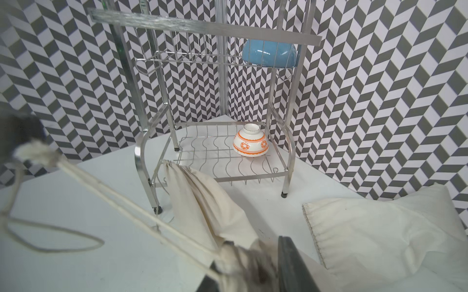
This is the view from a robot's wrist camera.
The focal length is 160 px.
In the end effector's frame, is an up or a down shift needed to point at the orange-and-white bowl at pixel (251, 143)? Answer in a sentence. It's down in the gripper's frame.
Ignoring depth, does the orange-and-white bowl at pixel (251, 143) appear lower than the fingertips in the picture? No.
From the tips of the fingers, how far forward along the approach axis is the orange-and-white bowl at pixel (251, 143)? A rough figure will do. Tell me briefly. Approximately 15 inches.
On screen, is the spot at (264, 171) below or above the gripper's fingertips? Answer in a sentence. The spot at (264, 171) appears above the gripper's fingertips in the image.
